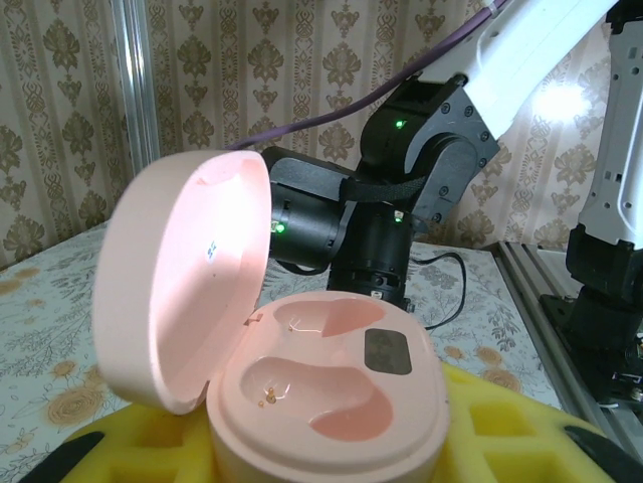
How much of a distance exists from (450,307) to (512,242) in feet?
1.003

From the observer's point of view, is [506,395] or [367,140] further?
[367,140]

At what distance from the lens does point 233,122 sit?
76.5 cm

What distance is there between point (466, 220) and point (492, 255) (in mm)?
82

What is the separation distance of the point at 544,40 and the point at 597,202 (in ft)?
0.687

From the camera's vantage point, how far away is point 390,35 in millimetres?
654

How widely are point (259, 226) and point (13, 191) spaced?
63.8 centimetres

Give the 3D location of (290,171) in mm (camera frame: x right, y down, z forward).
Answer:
(-20, -42, 232)

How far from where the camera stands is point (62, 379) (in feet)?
1.191

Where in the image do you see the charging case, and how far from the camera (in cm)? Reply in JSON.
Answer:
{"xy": [332, 398], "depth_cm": 6.4}

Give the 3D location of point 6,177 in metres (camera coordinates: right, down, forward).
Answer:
(-0.450, -0.091, 0.547)

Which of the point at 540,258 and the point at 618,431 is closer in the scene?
the point at 618,431

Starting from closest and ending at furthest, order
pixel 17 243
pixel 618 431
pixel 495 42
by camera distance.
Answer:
1. pixel 495 42
2. pixel 618 431
3. pixel 17 243

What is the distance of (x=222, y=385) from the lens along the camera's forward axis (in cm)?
6.1

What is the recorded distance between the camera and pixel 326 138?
740 millimetres

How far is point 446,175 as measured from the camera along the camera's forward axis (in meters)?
0.238

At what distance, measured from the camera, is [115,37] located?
2.326 ft

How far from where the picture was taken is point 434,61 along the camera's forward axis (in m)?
0.273
